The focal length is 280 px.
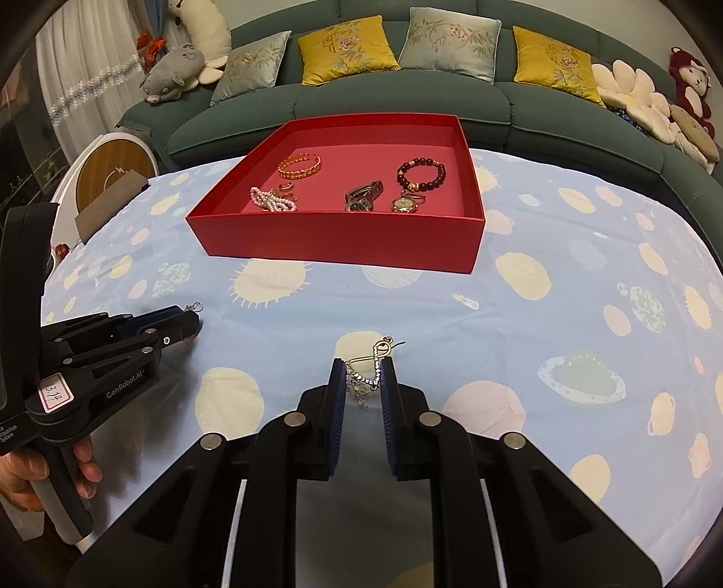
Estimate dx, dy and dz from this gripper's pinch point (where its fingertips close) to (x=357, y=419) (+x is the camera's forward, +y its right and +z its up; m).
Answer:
(0.010, -0.003, -0.031)

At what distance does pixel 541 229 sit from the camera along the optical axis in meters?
0.213

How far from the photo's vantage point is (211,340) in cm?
18.1

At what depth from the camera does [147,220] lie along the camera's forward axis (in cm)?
33.2

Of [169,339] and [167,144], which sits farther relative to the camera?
[167,144]

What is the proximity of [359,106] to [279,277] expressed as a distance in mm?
770

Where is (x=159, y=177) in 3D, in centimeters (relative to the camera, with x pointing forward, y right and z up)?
(46.0, -45.4, 25.8)

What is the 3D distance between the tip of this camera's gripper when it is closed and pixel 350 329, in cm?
4.9

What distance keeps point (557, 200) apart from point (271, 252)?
0.987 feet

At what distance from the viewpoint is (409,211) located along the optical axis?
0.235 metres

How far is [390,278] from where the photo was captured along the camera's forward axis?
197 millimetres

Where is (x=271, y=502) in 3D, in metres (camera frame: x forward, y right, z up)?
(0.045, -0.019, -0.045)

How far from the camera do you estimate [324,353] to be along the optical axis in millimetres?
166

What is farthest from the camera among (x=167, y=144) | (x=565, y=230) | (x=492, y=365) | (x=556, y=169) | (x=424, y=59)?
(x=167, y=144)

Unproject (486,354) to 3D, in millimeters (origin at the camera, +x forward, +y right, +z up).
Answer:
(152, 75, -36)

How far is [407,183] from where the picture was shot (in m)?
0.268

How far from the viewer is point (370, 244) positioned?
0.190 metres

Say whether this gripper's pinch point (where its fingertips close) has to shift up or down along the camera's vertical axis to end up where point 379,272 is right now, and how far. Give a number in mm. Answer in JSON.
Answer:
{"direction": "up", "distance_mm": 52}

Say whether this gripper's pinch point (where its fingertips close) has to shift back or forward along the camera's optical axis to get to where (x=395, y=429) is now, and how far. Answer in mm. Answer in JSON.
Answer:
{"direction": "back", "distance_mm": 52}

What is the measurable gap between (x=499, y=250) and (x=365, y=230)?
4.33 inches

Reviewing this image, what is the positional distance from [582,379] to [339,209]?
24.8cm

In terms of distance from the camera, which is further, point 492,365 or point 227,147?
point 227,147

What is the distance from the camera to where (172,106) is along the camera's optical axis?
0.895 meters

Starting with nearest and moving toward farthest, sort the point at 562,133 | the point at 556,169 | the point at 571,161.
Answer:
the point at 556,169, the point at 562,133, the point at 571,161

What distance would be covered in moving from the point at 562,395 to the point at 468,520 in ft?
0.430

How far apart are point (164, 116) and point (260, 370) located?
4.756ft

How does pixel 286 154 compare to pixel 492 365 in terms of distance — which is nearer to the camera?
pixel 492 365
